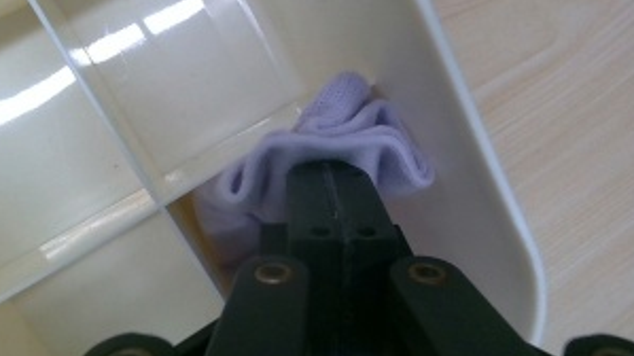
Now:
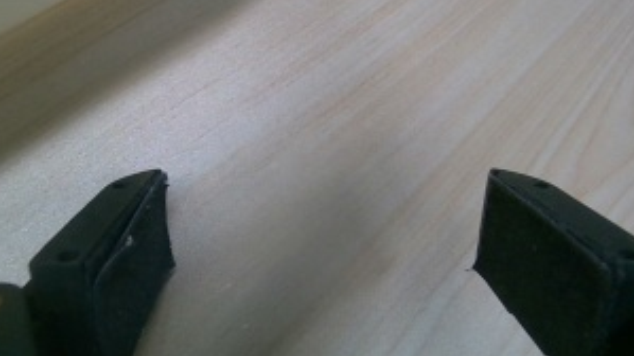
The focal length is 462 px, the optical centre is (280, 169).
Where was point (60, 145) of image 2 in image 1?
out of view
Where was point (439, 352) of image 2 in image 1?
out of view
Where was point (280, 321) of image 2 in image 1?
out of view
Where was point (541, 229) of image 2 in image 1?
on the gripper
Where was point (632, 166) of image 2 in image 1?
out of view
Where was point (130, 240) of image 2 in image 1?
on the gripper
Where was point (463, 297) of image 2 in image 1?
out of view
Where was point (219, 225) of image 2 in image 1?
out of view
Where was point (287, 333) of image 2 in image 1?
out of view
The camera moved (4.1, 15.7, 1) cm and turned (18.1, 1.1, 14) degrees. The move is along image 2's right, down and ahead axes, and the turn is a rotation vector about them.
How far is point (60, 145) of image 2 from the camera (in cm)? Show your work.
Match in image 1: out of view, so can't triangulate
Depth: about 10.6 cm
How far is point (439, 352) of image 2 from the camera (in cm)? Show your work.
Match in image 1: out of view, so can't triangulate
Depth: about 11.7 cm
